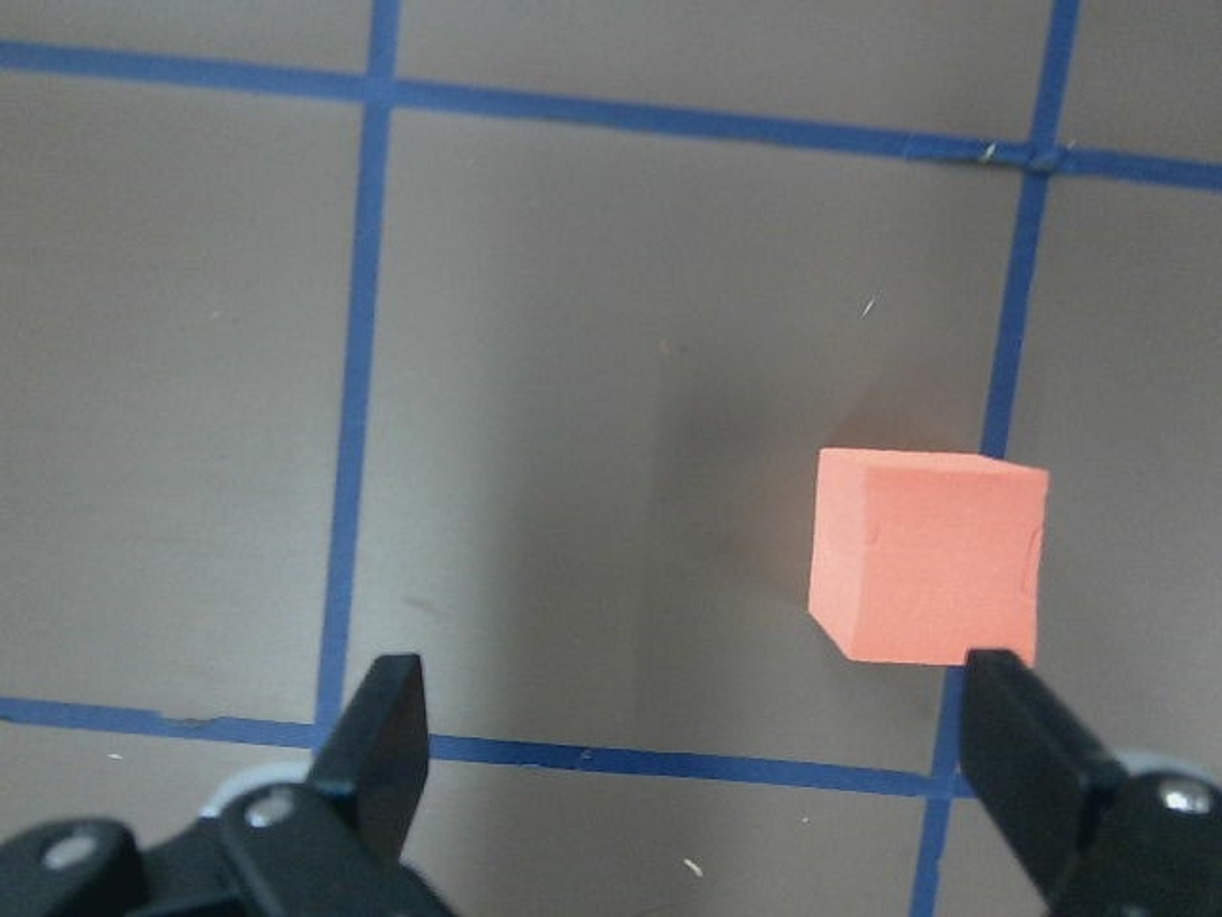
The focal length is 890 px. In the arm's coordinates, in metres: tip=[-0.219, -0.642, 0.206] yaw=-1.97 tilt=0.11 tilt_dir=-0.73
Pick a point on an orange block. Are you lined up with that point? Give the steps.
Orange block: at (927, 535)
Going straight down, the gripper lands at: (651, 510)
Error right in the image ≈ 0.084 m
Error up in the image ≈ 0.000 m
Image right, in the arm's axes = (cos(yaw), sin(yaw)) = (cos(-1.97), sin(-1.97)) = (-0.389, -0.921)
Image up, in the arm's axes = (-sin(yaw), cos(yaw)) = (0.921, -0.389)
Move = error right · image right + error up · image up = 0.084 · (-0.389, -0.921) + 0.000 · (0.921, -0.389) = (-0.033, -0.077) m
Goal = tip + move = (-0.219, -0.642) + (-0.033, -0.077) = (-0.252, -0.719) m
Distance to move = √((-0.033)² + (-0.077)²) = 0.084 m
Lined up (within 0.02 m)? 0.084 ≥ 0.02, so no
